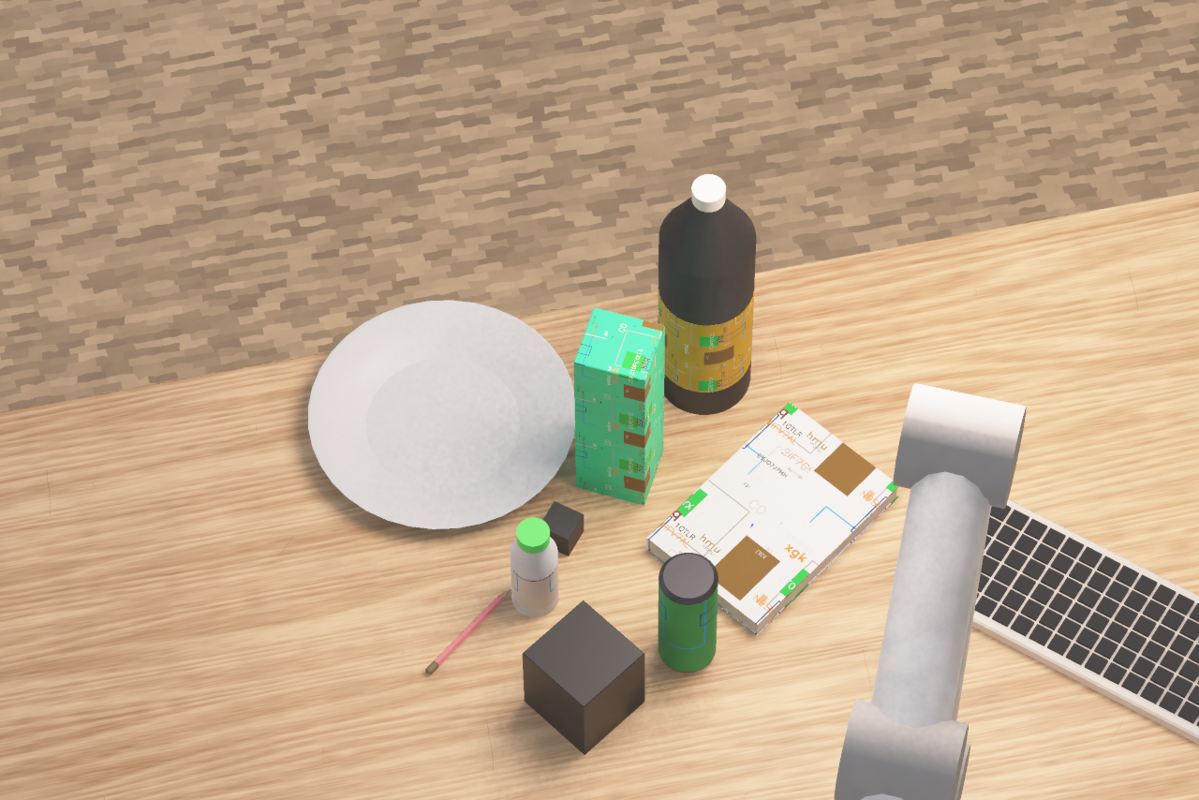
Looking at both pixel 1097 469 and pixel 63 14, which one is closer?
pixel 1097 469

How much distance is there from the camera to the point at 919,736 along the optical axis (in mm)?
3508

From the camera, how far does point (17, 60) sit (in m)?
5.272

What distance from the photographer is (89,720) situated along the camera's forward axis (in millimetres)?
4056

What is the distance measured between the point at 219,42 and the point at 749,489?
4.485 feet

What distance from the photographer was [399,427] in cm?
421.3

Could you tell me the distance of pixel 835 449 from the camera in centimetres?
417.8

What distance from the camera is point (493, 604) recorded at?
4.109 m

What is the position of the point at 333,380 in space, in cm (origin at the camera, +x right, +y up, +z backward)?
(-25.0, 1.8, -422.4)

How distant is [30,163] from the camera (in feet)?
17.041

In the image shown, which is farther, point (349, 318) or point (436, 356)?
point (349, 318)

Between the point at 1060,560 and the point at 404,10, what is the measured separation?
148.6 cm

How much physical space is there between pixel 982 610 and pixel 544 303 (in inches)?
44.04

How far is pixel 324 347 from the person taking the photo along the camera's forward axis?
16.597ft

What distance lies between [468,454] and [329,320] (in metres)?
0.910

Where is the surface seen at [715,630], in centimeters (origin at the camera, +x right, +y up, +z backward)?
(10.4, -20.7, -404.2)

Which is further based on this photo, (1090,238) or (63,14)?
(63,14)

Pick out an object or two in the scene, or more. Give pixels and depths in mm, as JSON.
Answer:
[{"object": "can", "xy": [688, 612], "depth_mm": 3978}, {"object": "plate", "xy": [442, 414], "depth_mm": 4220}]
